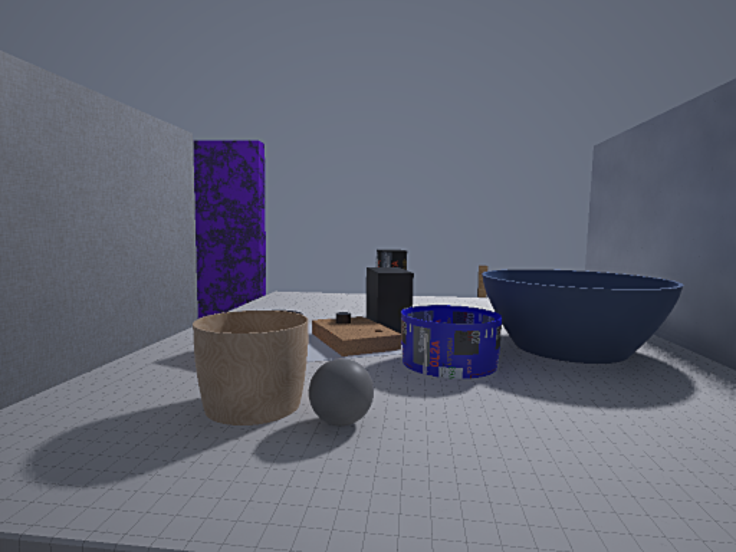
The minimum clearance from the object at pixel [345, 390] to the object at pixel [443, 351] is 5.0 inches.
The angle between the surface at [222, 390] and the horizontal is 83°.
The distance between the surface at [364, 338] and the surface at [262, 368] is 9.3 inches.
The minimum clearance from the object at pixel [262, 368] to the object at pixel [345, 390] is 0.6 inches.
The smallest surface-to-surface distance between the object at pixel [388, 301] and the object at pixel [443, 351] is 3.9 inches.
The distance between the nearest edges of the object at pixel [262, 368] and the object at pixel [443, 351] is 5.5 inches.
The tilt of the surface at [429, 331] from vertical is 0°.
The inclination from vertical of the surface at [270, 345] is 1°.
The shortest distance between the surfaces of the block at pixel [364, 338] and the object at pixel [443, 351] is 0.8 inches.
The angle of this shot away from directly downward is 84°.
